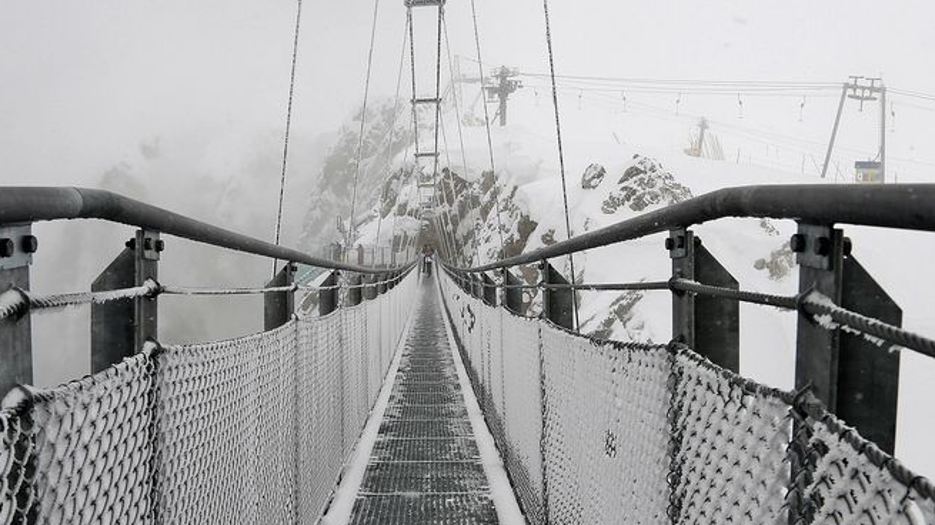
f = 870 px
estimated 3D distance, the bridge support post at <841, 351> to pixel <690, 321>: 0.23 m
distance from camera to pixel <690, 321>: 1.43 m
viewer distance to the bridge support post at <841, 351>: 1.33 m
